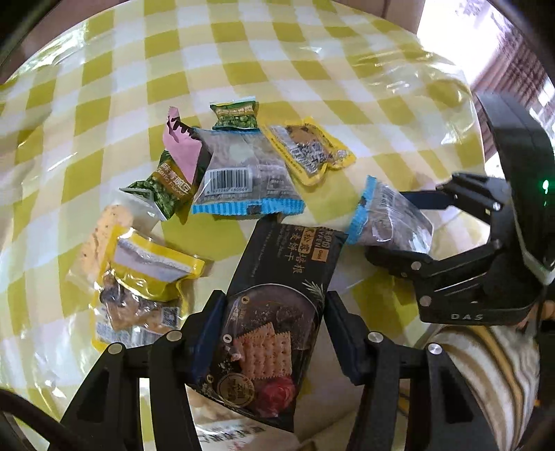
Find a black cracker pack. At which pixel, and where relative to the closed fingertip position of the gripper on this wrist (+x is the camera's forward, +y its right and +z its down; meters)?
(278, 305), offset (-0.034, 0.002, -0.003)

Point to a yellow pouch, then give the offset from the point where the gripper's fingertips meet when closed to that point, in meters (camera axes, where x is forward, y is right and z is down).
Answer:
(149, 267), offset (-0.017, -0.075, -0.017)

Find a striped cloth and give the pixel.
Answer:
(486,375)

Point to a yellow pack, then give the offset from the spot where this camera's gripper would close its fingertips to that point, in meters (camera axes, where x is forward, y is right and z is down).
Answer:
(309, 149), offset (0.042, 0.030, -0.111)

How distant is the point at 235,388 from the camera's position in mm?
73

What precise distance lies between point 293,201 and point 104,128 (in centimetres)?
23.3

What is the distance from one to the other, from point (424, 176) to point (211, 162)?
25.0 centimetres

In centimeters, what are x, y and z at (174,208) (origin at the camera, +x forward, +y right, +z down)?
(13.7, -6.9, -2.0)

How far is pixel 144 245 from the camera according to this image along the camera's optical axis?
4.65 inches

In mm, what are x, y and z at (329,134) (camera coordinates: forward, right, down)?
(192, 55, -103)

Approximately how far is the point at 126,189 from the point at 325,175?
6.43 inches

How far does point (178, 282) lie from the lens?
0.119 metres

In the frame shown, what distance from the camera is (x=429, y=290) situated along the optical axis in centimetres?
10.5

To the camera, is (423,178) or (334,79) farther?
(334,79)

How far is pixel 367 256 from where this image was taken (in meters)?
0.150

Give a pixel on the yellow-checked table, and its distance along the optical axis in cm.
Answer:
(243, 62), 23.0 cm

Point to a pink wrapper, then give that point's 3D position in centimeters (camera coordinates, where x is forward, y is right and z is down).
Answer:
[184, 149], at (13.5, -6.5, -6.3)

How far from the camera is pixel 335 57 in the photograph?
10.19 inches

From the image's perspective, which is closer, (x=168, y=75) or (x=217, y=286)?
(x=217, y=286)

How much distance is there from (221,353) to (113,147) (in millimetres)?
215

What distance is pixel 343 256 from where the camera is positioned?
0.155 meters

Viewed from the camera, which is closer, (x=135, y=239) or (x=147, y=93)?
(x=135, y=239)

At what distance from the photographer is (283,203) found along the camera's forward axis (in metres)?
0.156
